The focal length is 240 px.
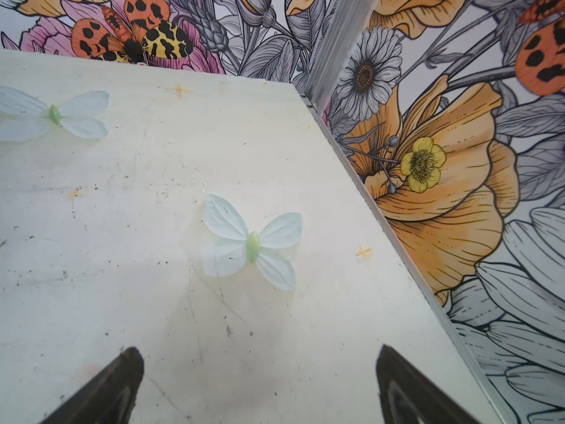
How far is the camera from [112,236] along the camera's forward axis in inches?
6.97

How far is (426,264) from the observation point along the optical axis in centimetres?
33.6

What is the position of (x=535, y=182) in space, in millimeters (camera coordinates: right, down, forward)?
(230, -25, 245)

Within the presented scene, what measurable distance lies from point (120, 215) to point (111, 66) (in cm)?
22.5

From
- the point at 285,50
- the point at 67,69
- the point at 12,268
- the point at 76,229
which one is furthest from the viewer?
the point at 285,50

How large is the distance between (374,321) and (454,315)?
0.161 m

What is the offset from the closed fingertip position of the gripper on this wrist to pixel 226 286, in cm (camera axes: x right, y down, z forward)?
(-3.6, 0.3, 9.7)

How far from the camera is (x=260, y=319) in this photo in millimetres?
183

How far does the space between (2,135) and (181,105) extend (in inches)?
6.79

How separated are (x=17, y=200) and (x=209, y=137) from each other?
0.598 feet

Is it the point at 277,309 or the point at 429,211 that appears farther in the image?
the point at 429,211

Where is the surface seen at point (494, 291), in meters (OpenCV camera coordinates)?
(0.225, 0.080, 0.275)

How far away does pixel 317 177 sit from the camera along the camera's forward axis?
0.307 meters

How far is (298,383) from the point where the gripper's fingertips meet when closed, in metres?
0.100

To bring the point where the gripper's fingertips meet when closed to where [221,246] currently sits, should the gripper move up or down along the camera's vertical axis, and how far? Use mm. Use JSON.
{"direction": "up", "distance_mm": 25}

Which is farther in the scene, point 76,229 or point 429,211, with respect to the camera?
point 429,211

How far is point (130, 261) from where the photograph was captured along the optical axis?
6.76 inches

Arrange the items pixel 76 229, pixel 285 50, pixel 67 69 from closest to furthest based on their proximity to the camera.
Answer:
pixel 76 229 < pixel 67 69 < pixel 285 50

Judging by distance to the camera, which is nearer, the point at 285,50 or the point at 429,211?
the point at 429,211

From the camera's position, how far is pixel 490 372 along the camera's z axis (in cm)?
28.3

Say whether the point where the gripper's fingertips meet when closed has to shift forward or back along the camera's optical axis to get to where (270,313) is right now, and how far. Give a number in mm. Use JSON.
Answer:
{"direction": "forward", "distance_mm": 98}

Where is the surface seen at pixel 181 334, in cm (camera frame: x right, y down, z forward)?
(-7.2, 8.1, 15.7)

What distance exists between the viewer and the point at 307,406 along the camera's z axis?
162 millimetres

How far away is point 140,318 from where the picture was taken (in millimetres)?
153

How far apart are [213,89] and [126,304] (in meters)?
0.293

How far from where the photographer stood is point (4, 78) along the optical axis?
0.227 m

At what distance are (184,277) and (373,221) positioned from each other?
0.221 m
